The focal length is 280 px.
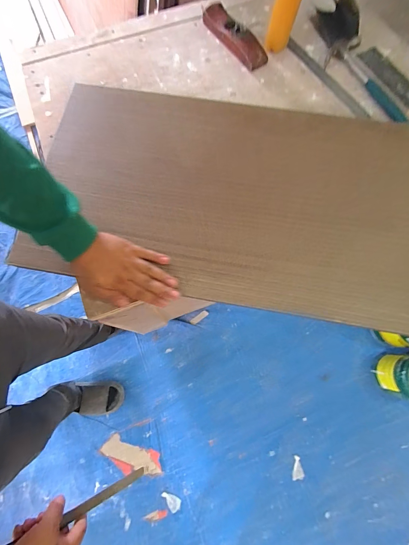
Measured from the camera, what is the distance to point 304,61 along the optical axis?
24.68 inches

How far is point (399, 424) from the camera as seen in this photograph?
1190 mm

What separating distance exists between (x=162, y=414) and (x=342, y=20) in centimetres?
131.6

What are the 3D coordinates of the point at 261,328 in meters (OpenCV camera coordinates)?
(0.232, 0.234, 1.229)

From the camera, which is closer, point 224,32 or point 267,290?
point 267,290

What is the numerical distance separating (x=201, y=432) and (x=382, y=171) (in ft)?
3.426

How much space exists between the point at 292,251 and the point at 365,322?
15.7cm

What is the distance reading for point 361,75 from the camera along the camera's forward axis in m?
0.619

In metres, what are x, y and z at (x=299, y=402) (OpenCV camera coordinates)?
(0.365, 0.511, 1.168)

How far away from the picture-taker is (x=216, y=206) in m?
0.497

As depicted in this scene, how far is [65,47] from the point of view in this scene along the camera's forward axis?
595 millimetres

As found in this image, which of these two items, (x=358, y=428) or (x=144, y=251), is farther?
(x=358, y=428)

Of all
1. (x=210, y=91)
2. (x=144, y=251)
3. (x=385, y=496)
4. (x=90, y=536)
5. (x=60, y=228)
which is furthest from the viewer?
(x=385, y=496)

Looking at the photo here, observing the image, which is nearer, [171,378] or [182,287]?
[182,287]

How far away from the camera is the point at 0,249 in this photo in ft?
4.002

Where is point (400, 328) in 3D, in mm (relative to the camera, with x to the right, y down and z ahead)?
(301, 85, 468)

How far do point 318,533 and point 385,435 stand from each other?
0.431 meters

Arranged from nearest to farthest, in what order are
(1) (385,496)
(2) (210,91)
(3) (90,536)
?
(2) (210,91) → (3) (90,536) → (1) (385,496)

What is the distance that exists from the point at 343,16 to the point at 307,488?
4.767ft

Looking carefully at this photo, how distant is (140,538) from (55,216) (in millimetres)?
1205

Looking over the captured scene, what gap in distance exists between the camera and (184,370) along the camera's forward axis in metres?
1.163

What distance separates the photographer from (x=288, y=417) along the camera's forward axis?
1147mm

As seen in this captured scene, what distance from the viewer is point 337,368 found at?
4.075 feet
